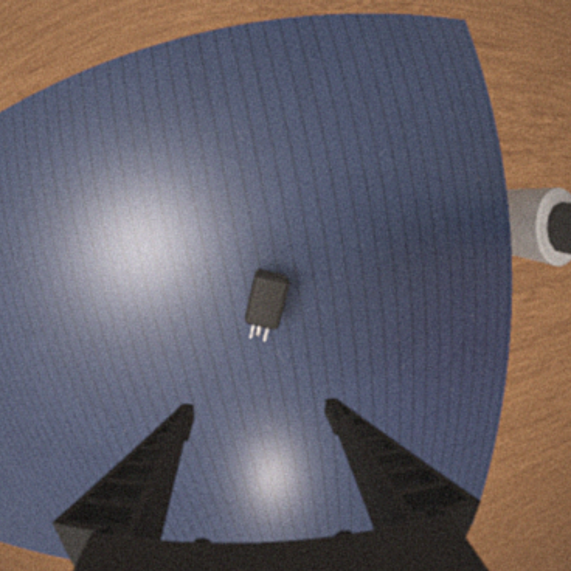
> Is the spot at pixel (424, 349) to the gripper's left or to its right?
Right, judging by the image.
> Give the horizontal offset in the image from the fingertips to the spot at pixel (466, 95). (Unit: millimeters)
Maybe 220 millimeters to the right.
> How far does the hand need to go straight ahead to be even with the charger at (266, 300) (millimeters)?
Approx. 120 millimeters.
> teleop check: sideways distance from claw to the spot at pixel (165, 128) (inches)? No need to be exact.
Probably 3 inches to the left.
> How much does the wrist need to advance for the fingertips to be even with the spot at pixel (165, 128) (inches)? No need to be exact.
Approx. 6 inches.
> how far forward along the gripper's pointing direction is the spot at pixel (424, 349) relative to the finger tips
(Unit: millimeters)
151 millimeters more.
